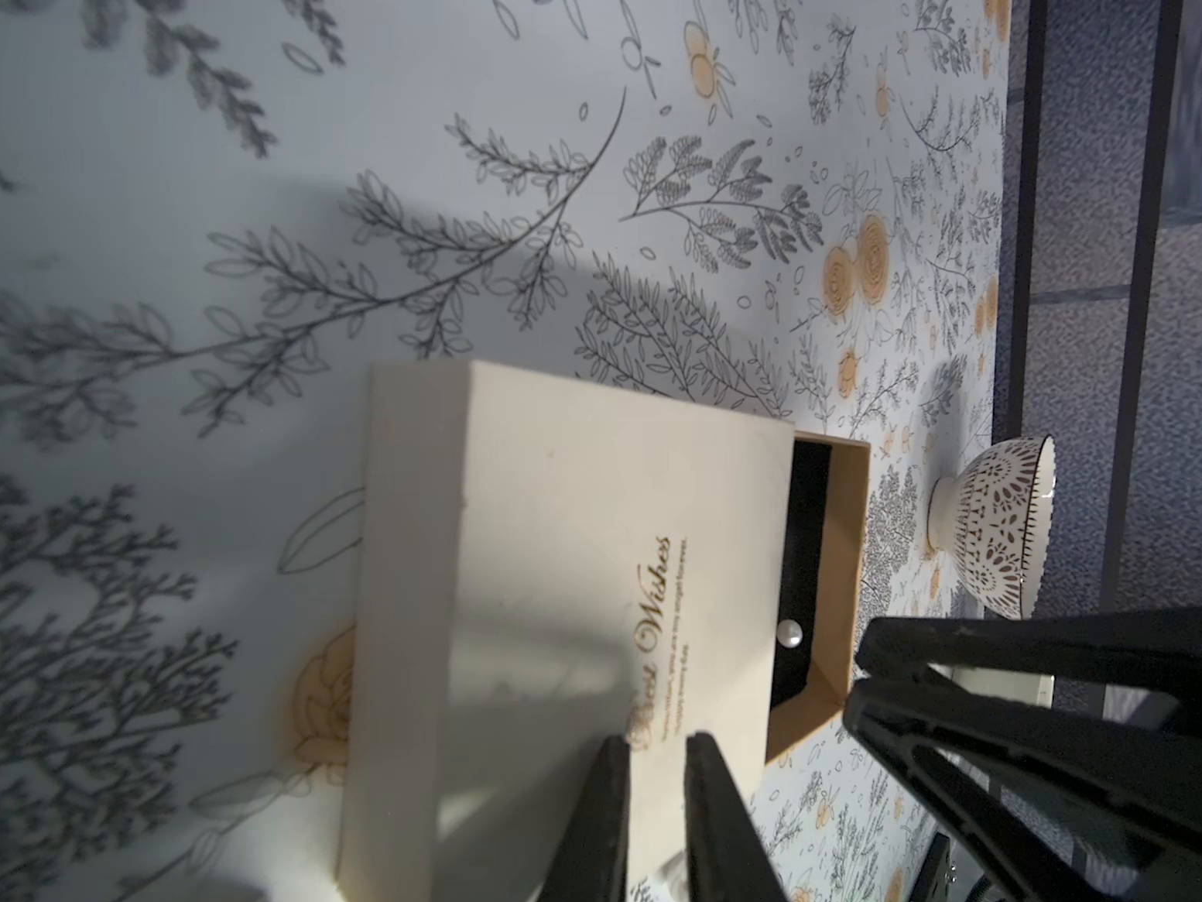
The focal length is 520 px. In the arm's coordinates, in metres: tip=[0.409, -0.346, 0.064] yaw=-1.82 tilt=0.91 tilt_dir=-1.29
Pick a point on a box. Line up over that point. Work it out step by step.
Box: pixel (577, 514)
Spot straight below the gripper: (634, 749)
Gap right in the picture ≈ -0.015 m
Gap up in the picture ≈ 0.044 m
Picture right, in the arm's axes = (cos(yaw), sin(yaw)) = (cos(-1.82), sin(-1.82)) = (-0.247, -0.969)
Picture up, in the arm's axes = (-sin(yaw), cos(yaw)) = (0.969, -0.247)
Move = gap right × picture right + gap up × picture up = -0.015 × (-0.247, -0.969) + 0.044 × (0.969, -0.247) = (0.046, 0.004) m
Goal = tip + move = (0.409, -0.346) + (0.046, 0.004) = (0.455, -0.342) m
Length of the move = √(0.046² + 0.004²) = 0.046 m
Lined up before the move (within 0.02 m)? 0.046 ≥ 0.02, so no
